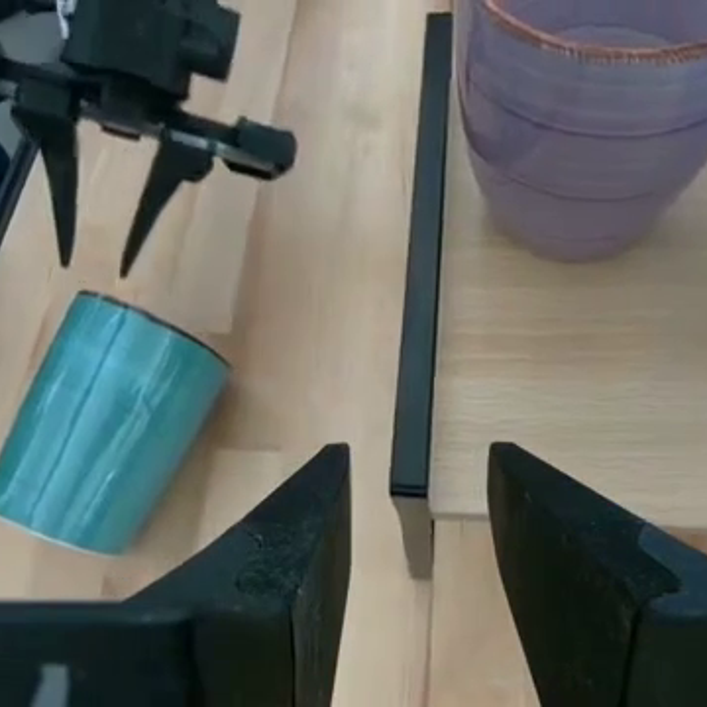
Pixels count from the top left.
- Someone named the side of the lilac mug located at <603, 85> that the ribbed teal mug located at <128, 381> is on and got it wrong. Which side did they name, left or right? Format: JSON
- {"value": "right"}
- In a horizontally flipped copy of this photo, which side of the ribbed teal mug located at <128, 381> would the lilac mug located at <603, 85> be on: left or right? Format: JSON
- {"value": "left"}
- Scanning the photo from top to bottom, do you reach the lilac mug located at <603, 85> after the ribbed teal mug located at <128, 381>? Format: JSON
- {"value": "no"}
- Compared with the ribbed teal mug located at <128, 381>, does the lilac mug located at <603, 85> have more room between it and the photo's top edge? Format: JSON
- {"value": "no"}
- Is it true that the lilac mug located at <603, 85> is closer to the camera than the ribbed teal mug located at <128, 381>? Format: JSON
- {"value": "yes"}
